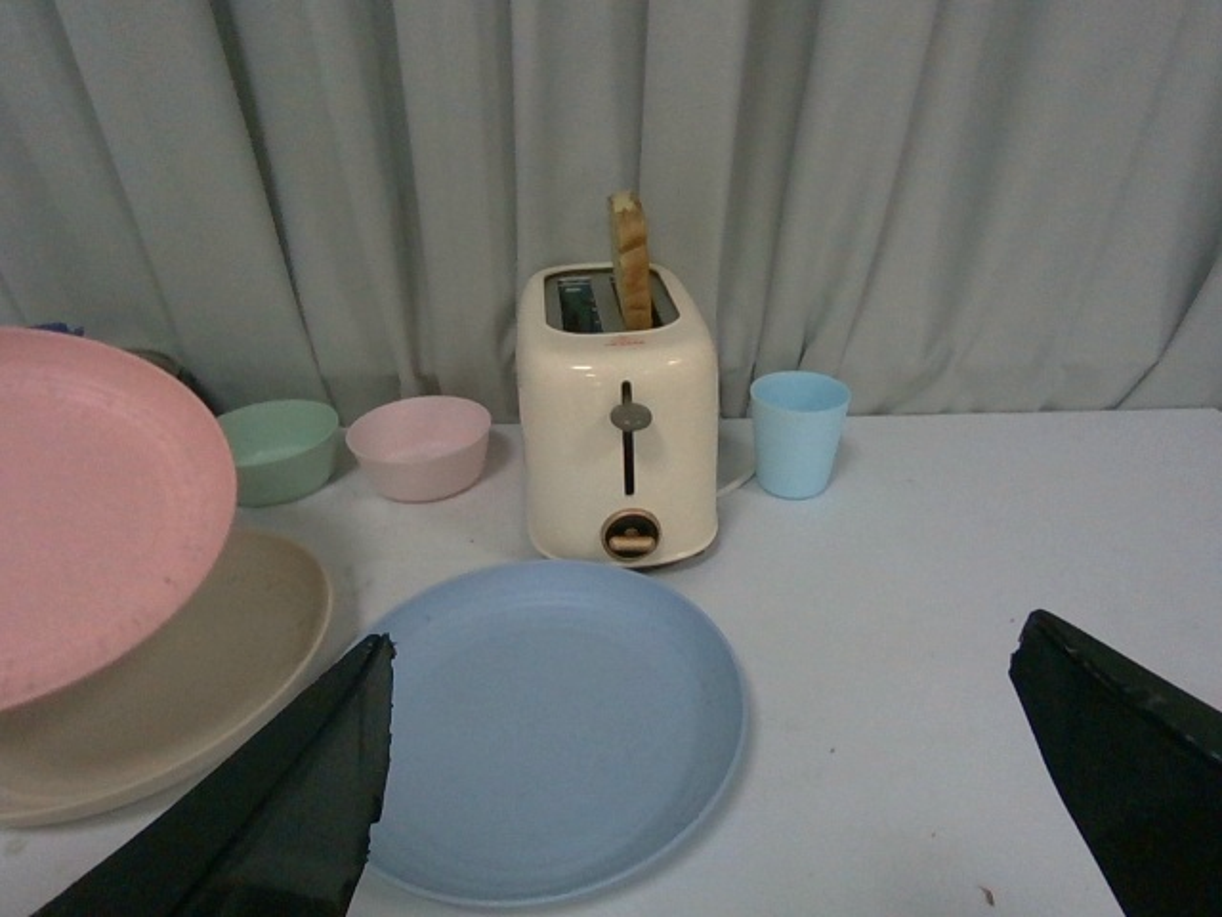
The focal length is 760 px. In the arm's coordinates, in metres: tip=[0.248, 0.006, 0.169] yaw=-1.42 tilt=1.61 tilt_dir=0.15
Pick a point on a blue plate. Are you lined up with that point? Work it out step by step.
Blue plate: at (556, 744)
Going straight down, the gripper lands: below the picture
Error right in the picture ≈ -0.046 m
Error up in the picture ≈ 0.214 m
Picture right, in the arm's axes = (cos(yaw), sin(yaw)) = (cos(-1.42), sin(-1.42)) = (0.150, -0.989)
Picture up, in the arm's axes = (-sin(yaw), cos(yaw)) = (0.989, 0.150)
Move = error right * picture right + error up * picture up = -0.046 * (0.150, -0.989) + 0.214 * (0.989, 0.150) = (0.205, 0.078) m
New position = tip + move = (0.248, 0.006) + (0.205, 0.078) = (0.453, 0.084) m
Length of the move = sqrt(0.205^2 + 0.078^2) = 0.219 m
Lined up (within 0.02 m)? 0.219 >= 0.02, so no
